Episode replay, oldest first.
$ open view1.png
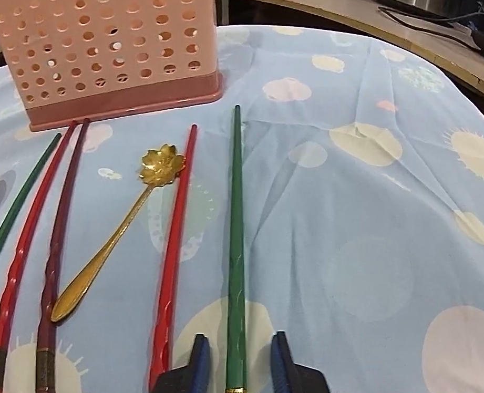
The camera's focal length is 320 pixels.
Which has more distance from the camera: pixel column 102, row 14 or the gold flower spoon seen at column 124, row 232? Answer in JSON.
{"answer": "pixel column 102, row 14"}
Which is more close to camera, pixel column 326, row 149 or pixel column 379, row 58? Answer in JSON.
{"answer": "pixel column 326, row 149"}
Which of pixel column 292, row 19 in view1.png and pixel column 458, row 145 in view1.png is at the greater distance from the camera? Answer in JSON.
{"answer": "pixel column 292, row 19 in view1.png"}
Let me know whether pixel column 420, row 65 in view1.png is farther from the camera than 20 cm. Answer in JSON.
{"answer": true}
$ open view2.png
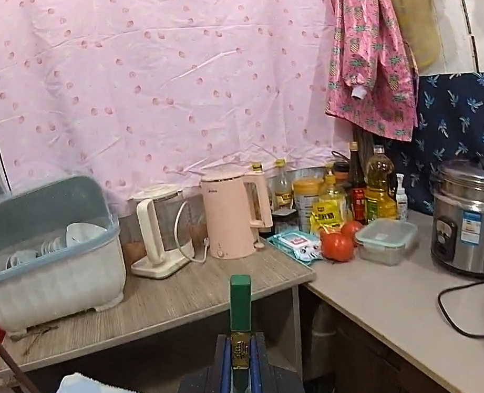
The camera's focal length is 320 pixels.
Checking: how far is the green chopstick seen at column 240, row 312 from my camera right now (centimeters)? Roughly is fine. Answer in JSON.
{"answer_cm": 11}
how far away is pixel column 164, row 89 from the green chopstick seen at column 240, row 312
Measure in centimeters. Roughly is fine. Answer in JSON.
{"answer_cm": 93}
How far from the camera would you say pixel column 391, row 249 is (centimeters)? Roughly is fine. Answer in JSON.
{"answer_cm": 76}
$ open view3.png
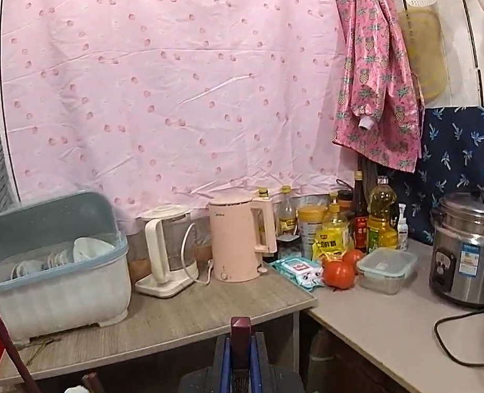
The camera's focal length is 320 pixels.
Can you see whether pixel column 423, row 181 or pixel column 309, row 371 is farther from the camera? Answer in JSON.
{"answer": "pixel column 423, row 181"}
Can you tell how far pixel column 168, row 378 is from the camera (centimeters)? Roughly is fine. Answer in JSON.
{"answer_cm": 95}
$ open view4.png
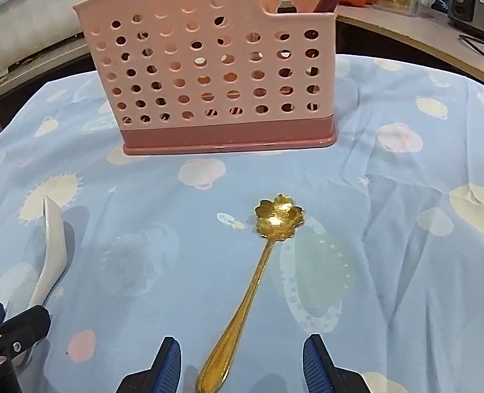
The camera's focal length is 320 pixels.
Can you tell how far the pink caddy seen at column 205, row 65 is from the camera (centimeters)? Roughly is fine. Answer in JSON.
{"answer_cm": 22}
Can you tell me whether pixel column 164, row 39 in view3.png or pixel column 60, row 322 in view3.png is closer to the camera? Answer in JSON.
{"answer": "pixel column 60, row 322 in view3.png"}
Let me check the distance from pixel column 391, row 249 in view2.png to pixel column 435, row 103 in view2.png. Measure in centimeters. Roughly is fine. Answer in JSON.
{"answer_cm": 57}
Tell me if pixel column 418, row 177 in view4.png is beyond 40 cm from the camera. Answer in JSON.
{"answer": false}
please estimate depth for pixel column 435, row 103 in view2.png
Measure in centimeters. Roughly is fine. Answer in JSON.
{"answer_cm": 94}
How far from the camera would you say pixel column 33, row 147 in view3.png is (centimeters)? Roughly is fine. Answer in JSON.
{"answer_cm": 81}
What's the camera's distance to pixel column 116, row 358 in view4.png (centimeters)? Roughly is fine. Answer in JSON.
{"answer_cm": 14}
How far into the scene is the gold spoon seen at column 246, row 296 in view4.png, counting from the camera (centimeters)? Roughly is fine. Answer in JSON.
{"answer_cm": 16}
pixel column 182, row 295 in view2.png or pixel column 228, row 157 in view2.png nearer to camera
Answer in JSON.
{"answer": "pixel column 182, row 295 in view2.png"}
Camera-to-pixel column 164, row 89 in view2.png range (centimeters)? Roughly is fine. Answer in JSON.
{"answer_cm": 93}
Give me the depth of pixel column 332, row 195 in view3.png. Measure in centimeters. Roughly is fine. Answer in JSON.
{"answer_cm": 121}
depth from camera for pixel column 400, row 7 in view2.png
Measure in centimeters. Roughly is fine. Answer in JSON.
{"answer_cm": 102}
